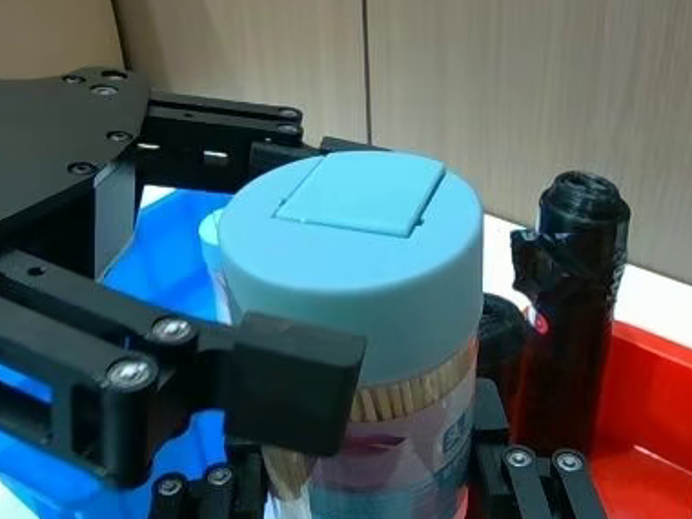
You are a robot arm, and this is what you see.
[request] the spot at pixel column 284, row 188 or the spot at pixel column 75, row 75 nearer to camera
[reply] Looks like the spot at pixel column 284, row 188.
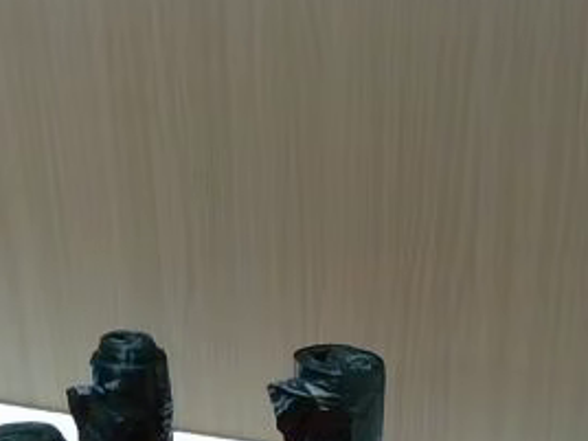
[request] the spot at pixel column 547, row 367 or the spot at pixel column 16, row 216 nearer to camera
[reply] Looks like the spot at pixel column 547, row 367.
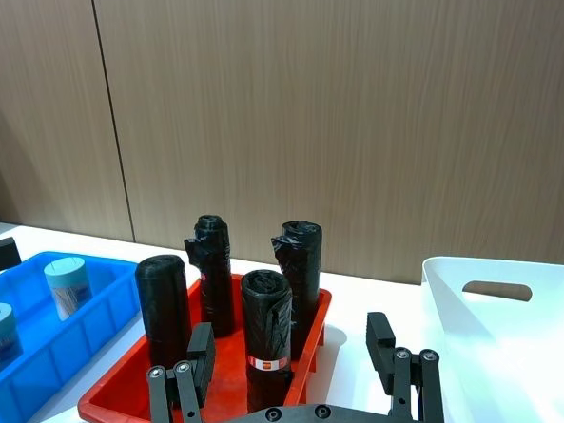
[request] the spot at pixel column 112, row 209 or the spot at pixel column 496, row 323 nearer to camera
[reply] Looks like the spot at pixel column 496, row 323.
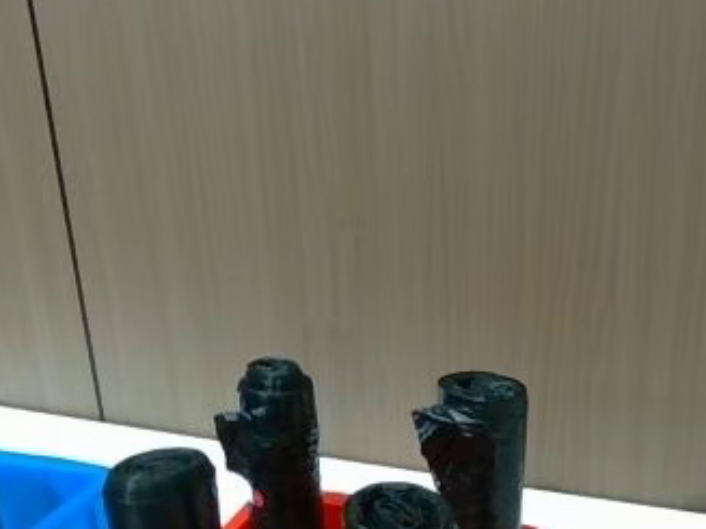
[request] the spot at pixel column 175, row 432 or the spot at pixel column 551, row 365 nearer to camera
[reply] Looks like the spot at pixel column 551, row 365.
